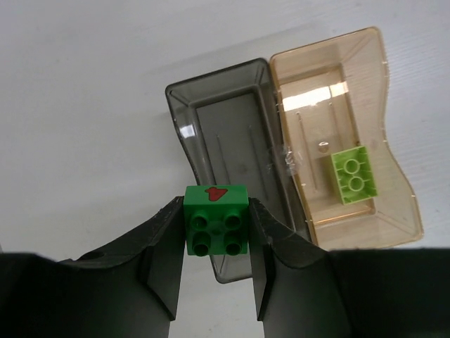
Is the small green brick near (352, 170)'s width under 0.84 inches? nope
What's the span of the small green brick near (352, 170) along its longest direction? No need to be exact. roughly 2 inches
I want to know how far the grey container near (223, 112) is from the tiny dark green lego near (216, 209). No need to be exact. roughly 6 inches
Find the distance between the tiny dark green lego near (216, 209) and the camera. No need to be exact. roughly 5 inches
